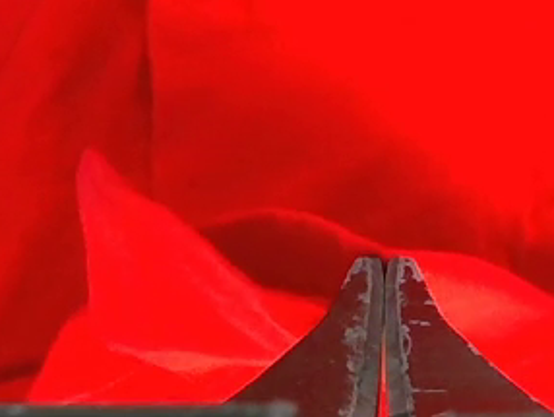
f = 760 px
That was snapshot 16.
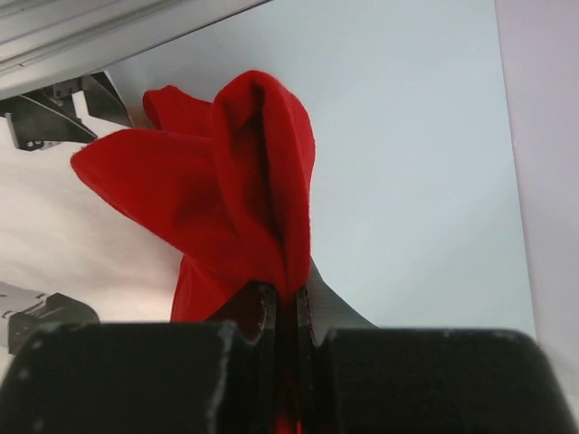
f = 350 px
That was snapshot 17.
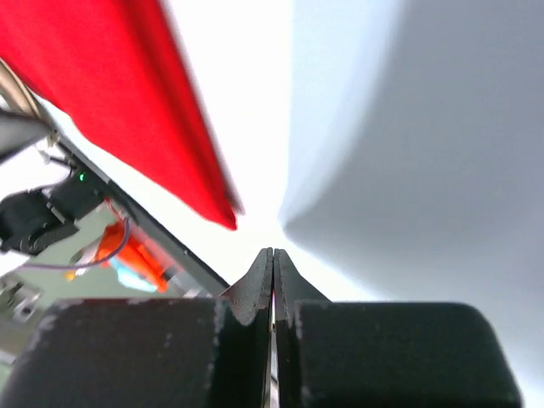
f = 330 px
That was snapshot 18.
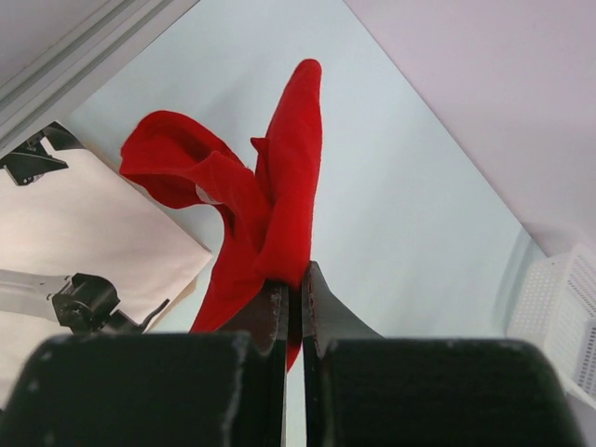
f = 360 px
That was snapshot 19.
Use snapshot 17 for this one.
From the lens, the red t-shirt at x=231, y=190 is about 11.6 cm away.
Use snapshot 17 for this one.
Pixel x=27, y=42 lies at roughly 26.8 cm from the camera.
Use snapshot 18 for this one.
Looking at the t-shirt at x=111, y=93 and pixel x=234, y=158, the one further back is the t-shirt at x=111, y=93.
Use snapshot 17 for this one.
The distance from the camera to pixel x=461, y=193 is 50.6 cm.
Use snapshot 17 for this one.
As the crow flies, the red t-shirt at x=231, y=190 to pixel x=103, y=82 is 19.0 cm.
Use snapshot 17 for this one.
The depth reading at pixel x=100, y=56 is 28.0 cm.
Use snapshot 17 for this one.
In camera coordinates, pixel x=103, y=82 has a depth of 24.4 cm.
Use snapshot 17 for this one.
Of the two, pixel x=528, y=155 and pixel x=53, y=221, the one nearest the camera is pixel x=53, y=221.
